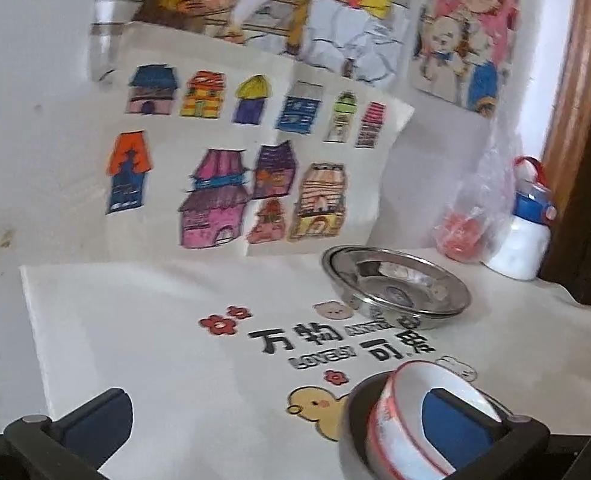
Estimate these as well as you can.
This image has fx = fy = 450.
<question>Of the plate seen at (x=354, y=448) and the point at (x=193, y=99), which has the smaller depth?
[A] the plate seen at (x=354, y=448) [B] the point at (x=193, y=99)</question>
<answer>[A] the plate seen at (x=354, y=448)</answer>
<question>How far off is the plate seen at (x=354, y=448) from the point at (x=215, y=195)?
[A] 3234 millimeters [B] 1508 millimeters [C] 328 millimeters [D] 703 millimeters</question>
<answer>[C] 328 millimeters</answer>
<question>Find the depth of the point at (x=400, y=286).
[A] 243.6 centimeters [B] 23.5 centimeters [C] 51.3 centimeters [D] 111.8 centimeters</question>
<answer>[C] 51.3 centimeters</answer>
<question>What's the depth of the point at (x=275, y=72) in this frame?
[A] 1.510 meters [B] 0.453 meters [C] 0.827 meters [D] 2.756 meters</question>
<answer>[B] 0.453 meters</answer>
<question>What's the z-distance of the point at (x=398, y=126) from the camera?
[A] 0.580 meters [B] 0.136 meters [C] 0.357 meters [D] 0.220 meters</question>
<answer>[A] 0.580 meters</answer>
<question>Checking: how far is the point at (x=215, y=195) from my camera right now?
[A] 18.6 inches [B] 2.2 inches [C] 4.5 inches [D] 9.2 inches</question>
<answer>[A] 18.6 inches</answer>
